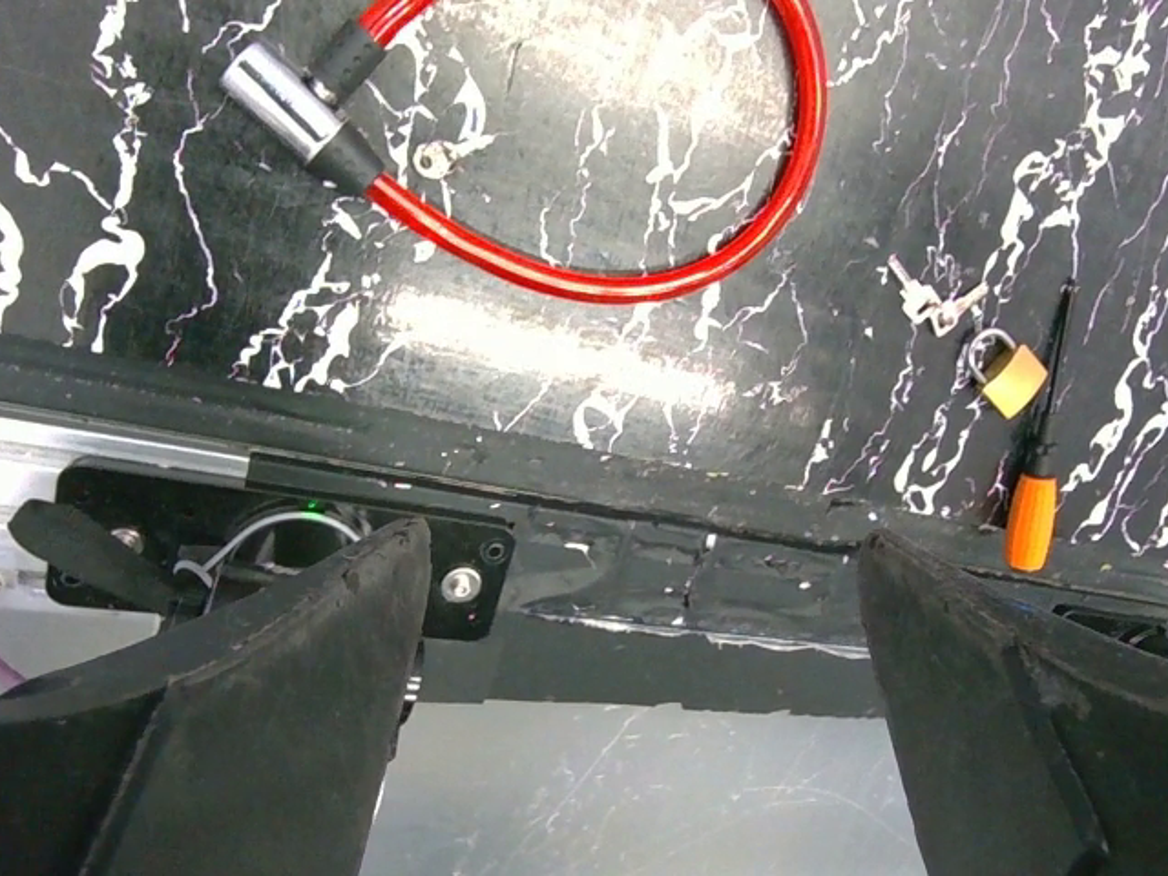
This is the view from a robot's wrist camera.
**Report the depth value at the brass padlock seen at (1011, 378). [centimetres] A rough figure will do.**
46 cm from the camera.

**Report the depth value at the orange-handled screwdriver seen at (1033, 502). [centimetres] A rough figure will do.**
50 cm from the camera.

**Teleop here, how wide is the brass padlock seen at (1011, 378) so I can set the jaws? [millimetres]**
About 35 mm across.

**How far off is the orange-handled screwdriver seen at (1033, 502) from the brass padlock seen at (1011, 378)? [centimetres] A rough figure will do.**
Best guess: 9 cm.

